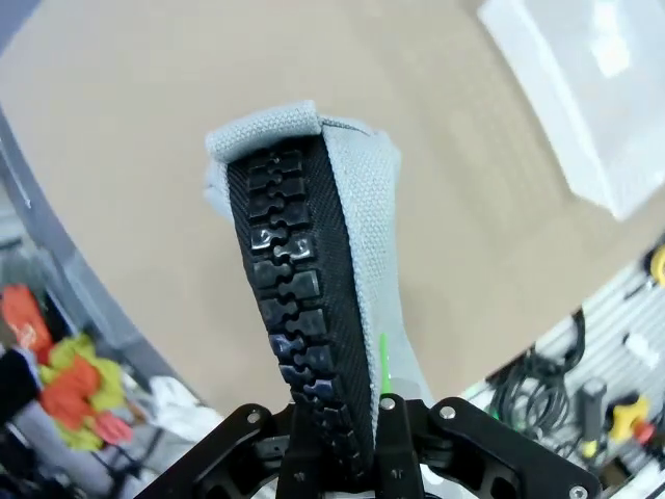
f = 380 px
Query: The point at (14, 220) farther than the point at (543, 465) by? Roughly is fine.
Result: 108 cm
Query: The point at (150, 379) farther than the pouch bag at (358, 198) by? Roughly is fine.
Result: 126 cm
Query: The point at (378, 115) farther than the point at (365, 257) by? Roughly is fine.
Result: 21 cm
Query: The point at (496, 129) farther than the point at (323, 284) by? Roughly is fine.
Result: 22 cm
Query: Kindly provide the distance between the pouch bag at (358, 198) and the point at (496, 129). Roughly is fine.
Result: 27 cm
